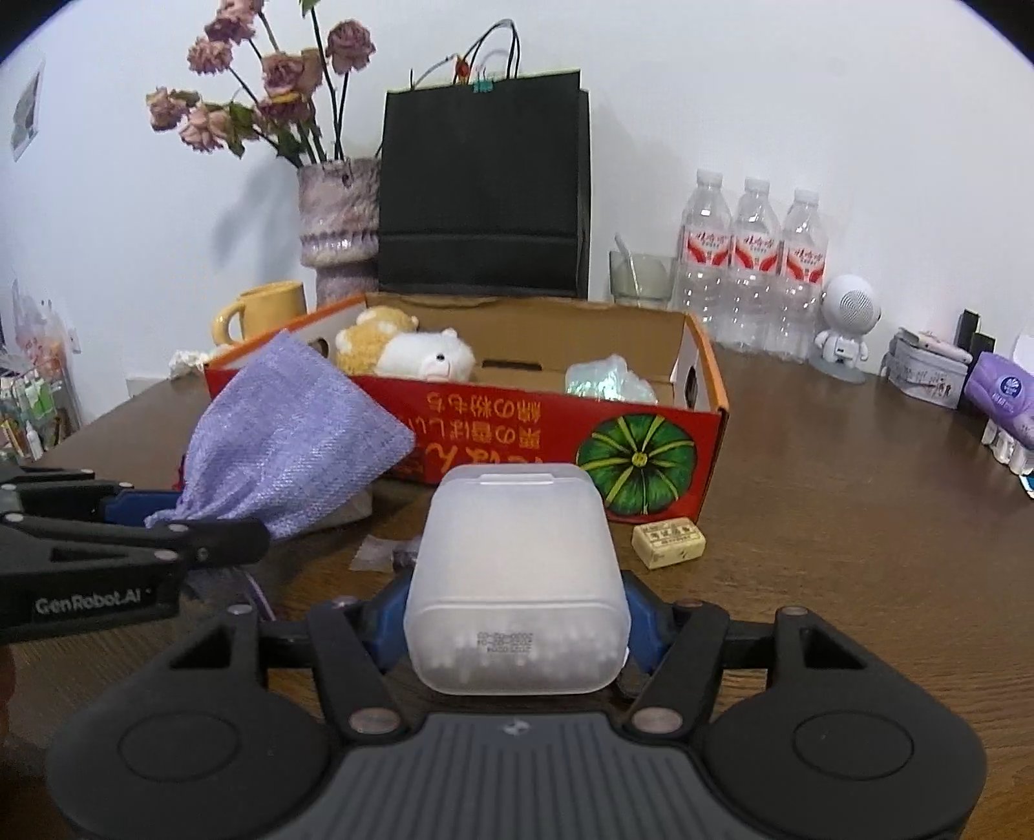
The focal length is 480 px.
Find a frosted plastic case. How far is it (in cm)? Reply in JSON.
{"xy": [515, 605], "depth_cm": 10.6}
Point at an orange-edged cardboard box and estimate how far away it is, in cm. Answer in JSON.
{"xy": [647, 459], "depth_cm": 22.8}
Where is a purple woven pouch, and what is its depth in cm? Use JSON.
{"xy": [292, 439], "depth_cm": 20.0}
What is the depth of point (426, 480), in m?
0.272
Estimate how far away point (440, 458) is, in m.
0.261
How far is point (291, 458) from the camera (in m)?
0.192
